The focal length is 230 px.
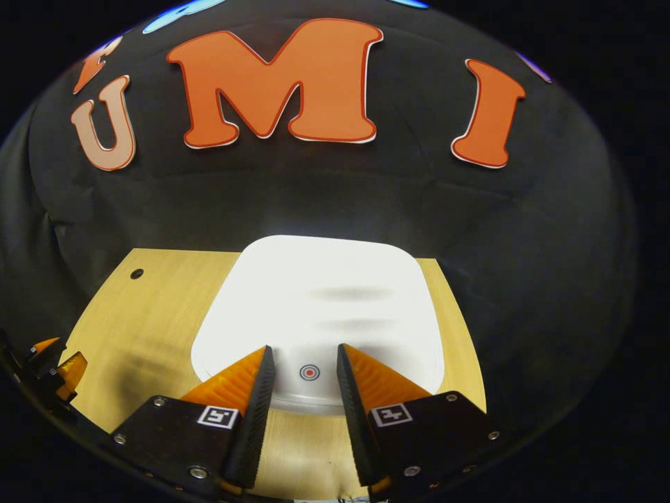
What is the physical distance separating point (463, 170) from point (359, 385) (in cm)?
39.8

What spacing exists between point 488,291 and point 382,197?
1.506ft

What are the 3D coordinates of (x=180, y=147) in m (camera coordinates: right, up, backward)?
(-0.257, 0.211, -0.278)

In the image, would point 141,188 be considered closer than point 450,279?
Yes

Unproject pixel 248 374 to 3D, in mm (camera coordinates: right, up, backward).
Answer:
(-45, -77, -99)

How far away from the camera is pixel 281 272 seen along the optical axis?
0.676 ft

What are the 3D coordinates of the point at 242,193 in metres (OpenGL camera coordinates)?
(-0.168, 0.125, -0.375)

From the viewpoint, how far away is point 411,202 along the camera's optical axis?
392 millimetres

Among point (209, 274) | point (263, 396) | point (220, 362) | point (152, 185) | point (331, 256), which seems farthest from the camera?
point (209, 274)

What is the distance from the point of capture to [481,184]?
34.4 cm

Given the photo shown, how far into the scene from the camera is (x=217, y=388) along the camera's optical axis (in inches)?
3.11

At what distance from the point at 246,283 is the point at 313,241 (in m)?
0.084

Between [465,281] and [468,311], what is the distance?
12.3 centimetres

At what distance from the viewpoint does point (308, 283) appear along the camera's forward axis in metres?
0.204

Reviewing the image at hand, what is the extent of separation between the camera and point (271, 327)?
16.1cm

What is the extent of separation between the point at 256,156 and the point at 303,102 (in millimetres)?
129

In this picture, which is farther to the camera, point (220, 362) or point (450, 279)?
point (450, 279)

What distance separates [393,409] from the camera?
6.5cm

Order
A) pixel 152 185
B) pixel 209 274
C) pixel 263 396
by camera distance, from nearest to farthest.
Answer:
pixel 263 396, pixel 152 185, pixel 209 274

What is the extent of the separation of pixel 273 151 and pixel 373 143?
15.5 cm

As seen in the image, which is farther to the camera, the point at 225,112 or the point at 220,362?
the point at 225,112

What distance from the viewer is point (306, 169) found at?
340mm

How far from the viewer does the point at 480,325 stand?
55.0 centimetres
